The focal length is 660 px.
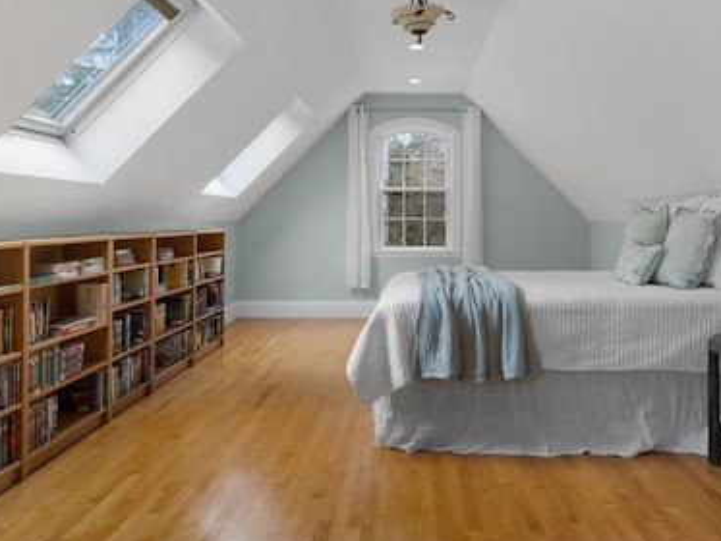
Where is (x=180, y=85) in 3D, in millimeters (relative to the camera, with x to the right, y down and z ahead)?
(-952, -991, 3561)

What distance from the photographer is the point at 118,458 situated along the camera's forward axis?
3178 mm

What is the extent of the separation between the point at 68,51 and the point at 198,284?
2.88 metres

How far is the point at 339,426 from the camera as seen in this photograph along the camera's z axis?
3.52 metres

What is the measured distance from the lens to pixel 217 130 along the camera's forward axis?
4238 mm

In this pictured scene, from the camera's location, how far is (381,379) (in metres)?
3.07

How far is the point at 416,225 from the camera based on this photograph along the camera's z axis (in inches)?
273

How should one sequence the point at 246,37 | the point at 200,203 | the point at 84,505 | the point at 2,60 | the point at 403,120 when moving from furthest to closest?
the point at 403,120, the point at 200,203, the point at 246,37, the point at 84,505, the point at 2,60

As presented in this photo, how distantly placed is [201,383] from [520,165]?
3970 mm

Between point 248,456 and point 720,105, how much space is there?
269cm

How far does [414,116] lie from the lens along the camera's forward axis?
675 centimetres

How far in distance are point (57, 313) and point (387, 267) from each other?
3.63 m

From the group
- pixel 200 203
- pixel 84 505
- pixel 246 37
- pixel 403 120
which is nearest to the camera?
pixel 84 505

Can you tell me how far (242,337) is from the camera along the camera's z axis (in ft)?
19.8

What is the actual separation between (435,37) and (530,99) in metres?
0.92

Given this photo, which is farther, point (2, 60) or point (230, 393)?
point (230, 393)

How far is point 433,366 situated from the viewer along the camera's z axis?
9.89 feet

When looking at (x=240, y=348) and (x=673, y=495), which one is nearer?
(x=673, y=495)

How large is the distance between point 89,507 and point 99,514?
0.10 metres

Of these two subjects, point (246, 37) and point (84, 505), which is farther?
point (246, 37)

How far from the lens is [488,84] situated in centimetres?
553

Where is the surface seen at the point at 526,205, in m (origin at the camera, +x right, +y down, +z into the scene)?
(1.75, -0.68, 6.77)

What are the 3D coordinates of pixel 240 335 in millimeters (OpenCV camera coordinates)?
(-1063, 568, 6140)
